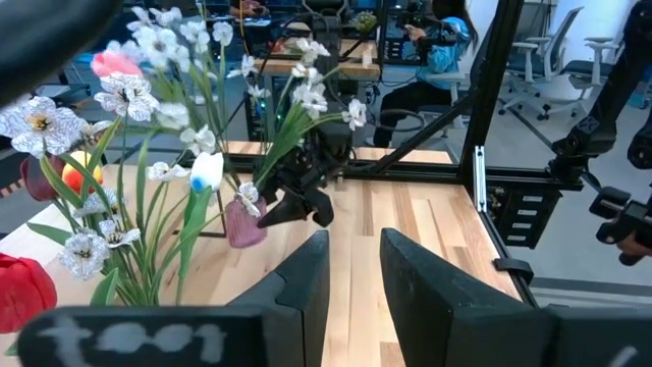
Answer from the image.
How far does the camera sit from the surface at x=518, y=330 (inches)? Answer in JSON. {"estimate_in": 1.7}
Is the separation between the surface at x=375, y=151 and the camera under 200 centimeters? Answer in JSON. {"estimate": true}
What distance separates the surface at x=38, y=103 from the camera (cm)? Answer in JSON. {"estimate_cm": 18.3}
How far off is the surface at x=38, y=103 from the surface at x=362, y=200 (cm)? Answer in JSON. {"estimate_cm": 63.2}
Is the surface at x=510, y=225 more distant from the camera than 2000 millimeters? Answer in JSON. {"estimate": false}
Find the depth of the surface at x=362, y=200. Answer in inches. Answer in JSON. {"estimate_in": 30.0}
